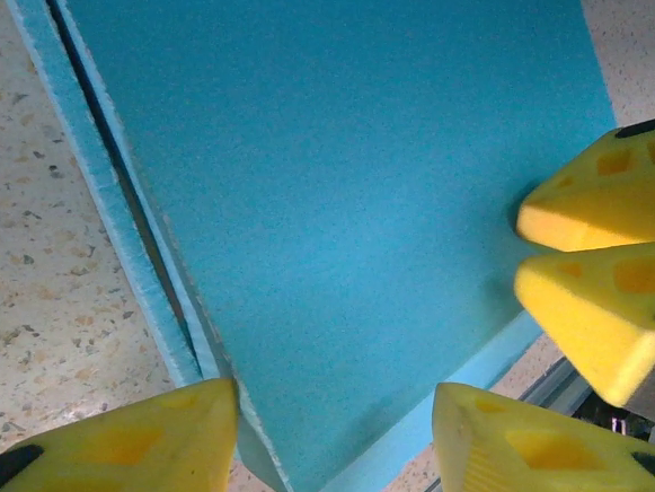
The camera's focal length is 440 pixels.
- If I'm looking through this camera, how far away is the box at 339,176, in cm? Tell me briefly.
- Measured from the camera, the box at 339,176 is 10.8 cm away.
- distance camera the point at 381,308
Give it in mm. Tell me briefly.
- The estimated depth of the point at 381,308 from the camera is 111 mm.
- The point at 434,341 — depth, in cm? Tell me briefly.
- Along the camera's viewing axis, the point at 434,341 is 11.8 cm out.
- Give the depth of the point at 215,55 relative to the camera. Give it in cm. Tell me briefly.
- The camera is separated from the point at 215,55 by 9.2 cm.
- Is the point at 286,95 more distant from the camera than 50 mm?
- Yes.
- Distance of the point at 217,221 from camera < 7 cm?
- No.
